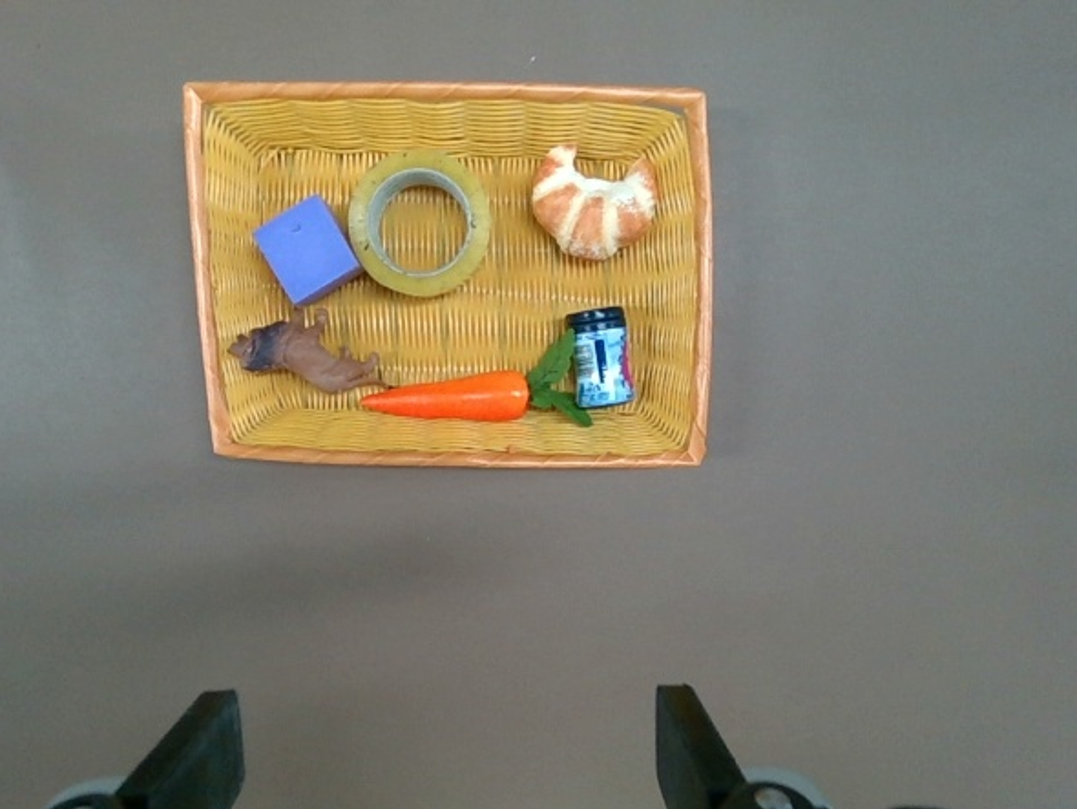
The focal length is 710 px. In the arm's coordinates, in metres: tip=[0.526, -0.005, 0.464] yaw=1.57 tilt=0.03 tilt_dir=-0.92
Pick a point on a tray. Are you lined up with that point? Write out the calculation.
Tray: at (457, 453)
Where the gripper would land: (491, 445)
Gap right in the image ≈ -0.027 m
Gap up in the image ≈ -0.005 m
Image right, in the arm's axes = (cos(yaw), sin(yaw)) = (cos(1.57), sin(1.57)) = (0.001, 1.000)
Image up, in the arm's axes = (-sin(yaw), cos(yaw)) = (-1.000, 0.001)
Move = gap right · image right + gap up · image up = -0.027 · (0.001, 1.000) + (-0.005) · (-1.000, 0.001) = (0.005, -0.027) m
New position = tip + move = (0.526, -0.005) + (0.005, -0.027) = (0.531, -0.032) m
Length of the move = √(0.005² + (-0.027)²) = 0.027 m
Lined up (within 0.02 m)? 0.027 ≥ 0.02, so no
